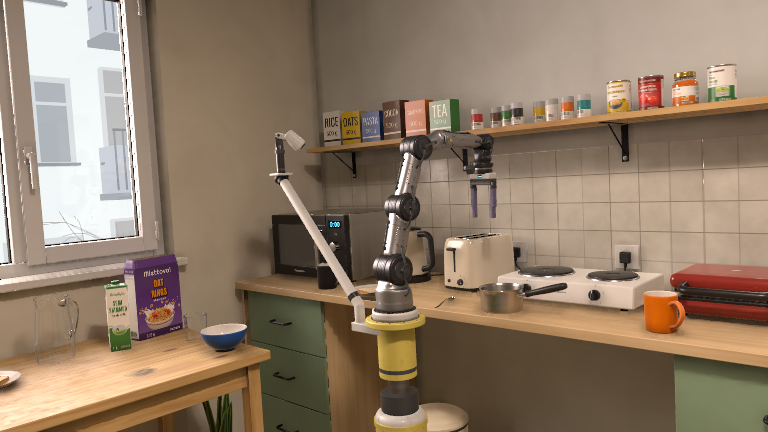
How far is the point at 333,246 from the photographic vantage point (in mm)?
2462

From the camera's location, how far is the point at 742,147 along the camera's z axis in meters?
1.817

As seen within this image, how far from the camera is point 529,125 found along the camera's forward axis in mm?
2054

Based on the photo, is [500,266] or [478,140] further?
[500,266]

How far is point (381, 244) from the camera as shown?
2.602 meters

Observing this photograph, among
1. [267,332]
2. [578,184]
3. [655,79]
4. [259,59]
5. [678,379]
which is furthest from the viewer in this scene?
[259,59]

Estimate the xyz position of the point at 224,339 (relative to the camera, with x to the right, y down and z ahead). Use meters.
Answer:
(-0.510, 0.395, 1.910)

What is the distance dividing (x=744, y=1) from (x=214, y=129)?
2.054 metres

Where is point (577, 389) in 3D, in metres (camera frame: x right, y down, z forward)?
(0.729, 0.654, 2.250)

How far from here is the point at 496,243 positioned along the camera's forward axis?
7.240 feet

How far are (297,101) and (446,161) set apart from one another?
90.0 centimetres

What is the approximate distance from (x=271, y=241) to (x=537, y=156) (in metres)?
1.337

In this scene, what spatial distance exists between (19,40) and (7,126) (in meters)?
0.315

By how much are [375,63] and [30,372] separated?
1867 mm

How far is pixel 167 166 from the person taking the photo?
2.514 m

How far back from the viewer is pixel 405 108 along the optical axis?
252.6 centimetres

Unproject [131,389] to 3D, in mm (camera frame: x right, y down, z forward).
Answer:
(-689, 473, 1629)

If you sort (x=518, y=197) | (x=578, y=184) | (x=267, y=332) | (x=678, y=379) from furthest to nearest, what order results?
(x=267, y=332), (x=518, y=197), (x=578, y=184), (x=678, y=379)

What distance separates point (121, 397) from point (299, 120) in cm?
175.2

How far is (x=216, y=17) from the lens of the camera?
8.783 feet

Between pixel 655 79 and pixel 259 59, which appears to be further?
pixel 259 59

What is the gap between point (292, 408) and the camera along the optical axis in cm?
252.2

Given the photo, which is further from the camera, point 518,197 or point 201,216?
point 201,216
